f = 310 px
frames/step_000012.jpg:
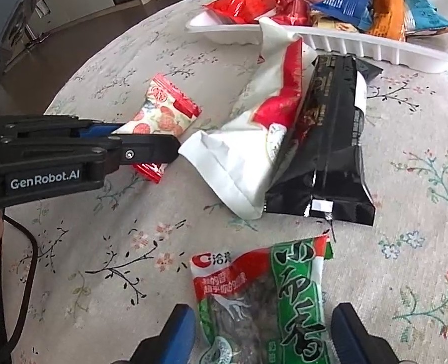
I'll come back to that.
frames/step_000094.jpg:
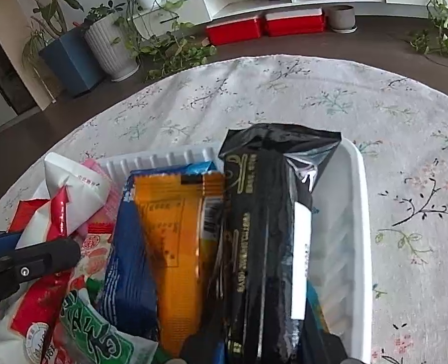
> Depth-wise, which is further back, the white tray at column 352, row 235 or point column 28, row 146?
point column 28, row 146
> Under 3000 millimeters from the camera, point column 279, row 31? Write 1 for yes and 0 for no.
1
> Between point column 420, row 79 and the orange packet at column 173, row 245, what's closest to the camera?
orange packet at column 173, row 245
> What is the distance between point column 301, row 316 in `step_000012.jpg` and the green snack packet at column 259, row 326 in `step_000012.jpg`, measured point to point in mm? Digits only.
18
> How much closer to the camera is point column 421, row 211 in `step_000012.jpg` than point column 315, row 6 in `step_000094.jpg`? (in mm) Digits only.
1425
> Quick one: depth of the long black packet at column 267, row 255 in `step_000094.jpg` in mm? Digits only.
97
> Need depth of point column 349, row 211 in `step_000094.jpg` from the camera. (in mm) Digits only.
136
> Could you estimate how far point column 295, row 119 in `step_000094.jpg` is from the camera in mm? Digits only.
250
